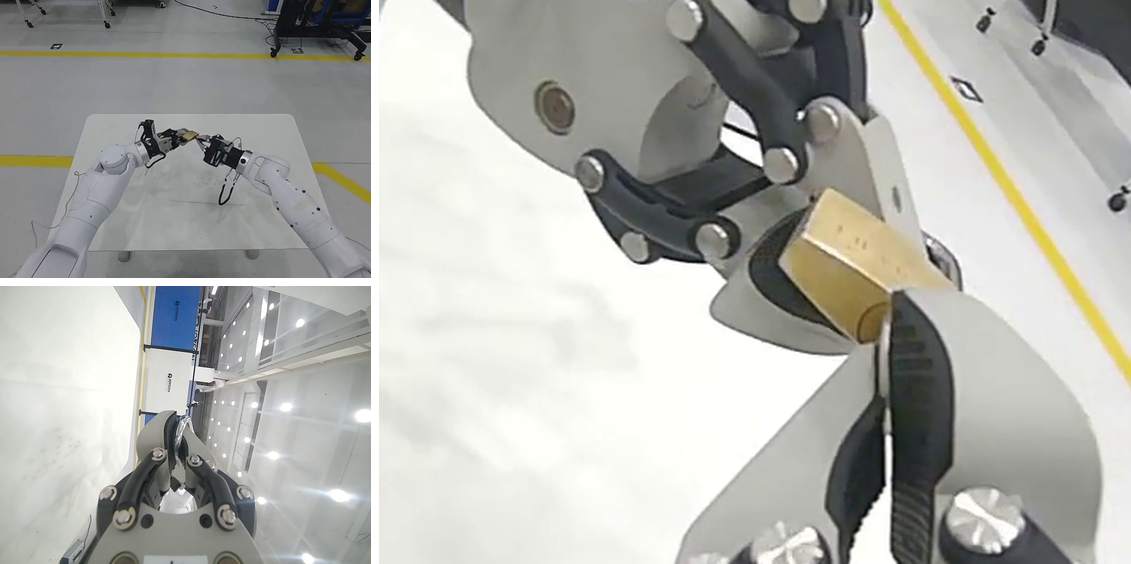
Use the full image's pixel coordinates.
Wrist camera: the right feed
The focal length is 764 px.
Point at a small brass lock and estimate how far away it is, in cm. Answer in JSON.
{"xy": [855, 259], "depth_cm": 15.2}
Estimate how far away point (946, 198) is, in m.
2.21
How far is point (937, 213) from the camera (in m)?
2.13
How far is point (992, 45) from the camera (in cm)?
326.2
